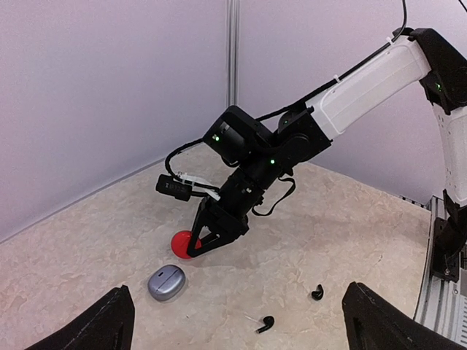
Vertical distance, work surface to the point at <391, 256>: 0.0 cm
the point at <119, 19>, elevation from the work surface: 40.2 cm
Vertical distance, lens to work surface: 34.7 cm
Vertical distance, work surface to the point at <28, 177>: 9.5 cm
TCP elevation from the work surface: 25.5 cm
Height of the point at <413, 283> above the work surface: 0.0 cm
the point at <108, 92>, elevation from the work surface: 22.4 cm
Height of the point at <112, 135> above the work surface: 11.0 cm
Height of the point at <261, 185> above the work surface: 14.4 cm
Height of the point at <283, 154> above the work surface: 19.7 cm
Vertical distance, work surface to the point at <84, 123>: 16.7 cm
